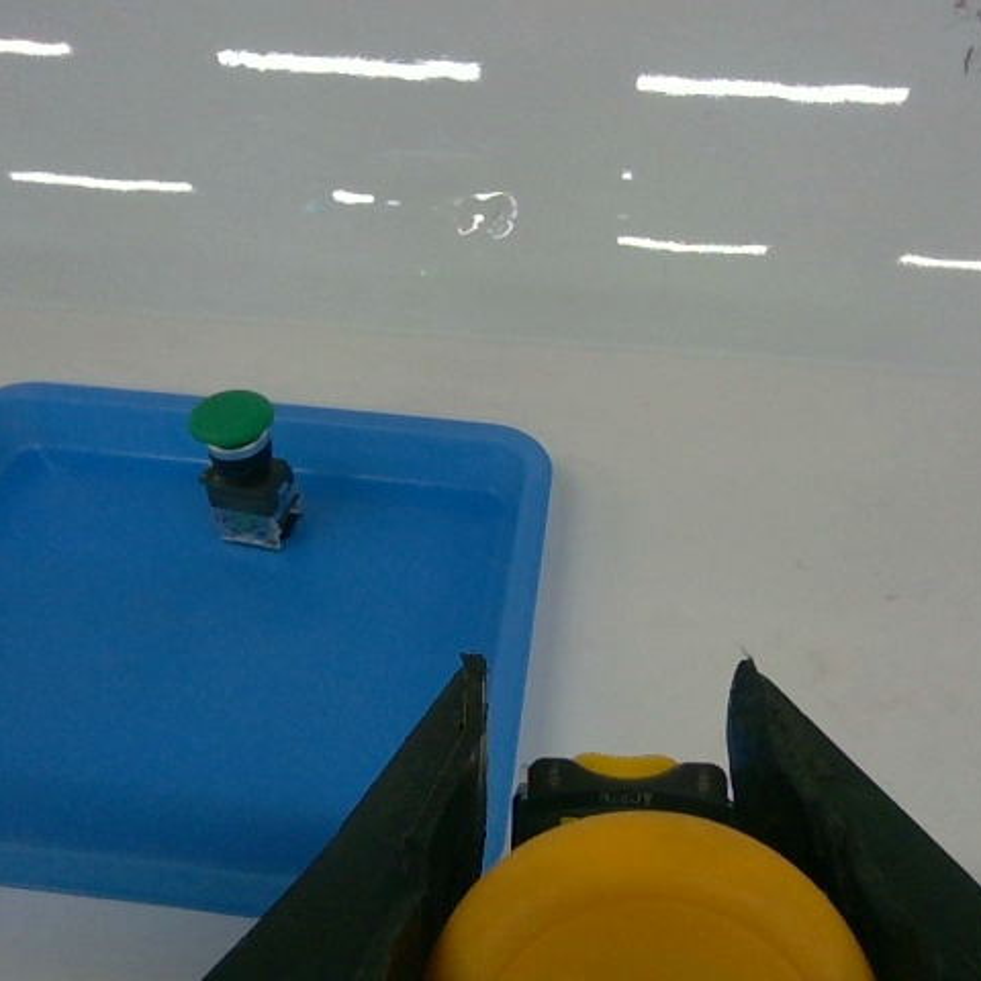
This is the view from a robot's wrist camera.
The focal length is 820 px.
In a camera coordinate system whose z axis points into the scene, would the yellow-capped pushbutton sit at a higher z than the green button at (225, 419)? no
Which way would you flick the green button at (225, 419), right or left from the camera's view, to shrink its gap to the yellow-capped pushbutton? right
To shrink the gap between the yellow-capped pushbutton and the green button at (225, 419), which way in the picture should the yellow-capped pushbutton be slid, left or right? left
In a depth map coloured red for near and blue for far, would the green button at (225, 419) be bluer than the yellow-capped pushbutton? yes
